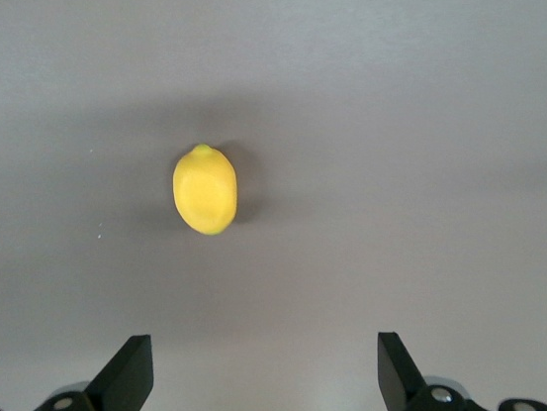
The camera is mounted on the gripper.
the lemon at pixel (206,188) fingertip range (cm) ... 22.4
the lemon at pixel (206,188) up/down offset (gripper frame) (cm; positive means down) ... -4.7
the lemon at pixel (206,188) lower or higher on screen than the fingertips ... higher
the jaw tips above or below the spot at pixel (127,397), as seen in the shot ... above
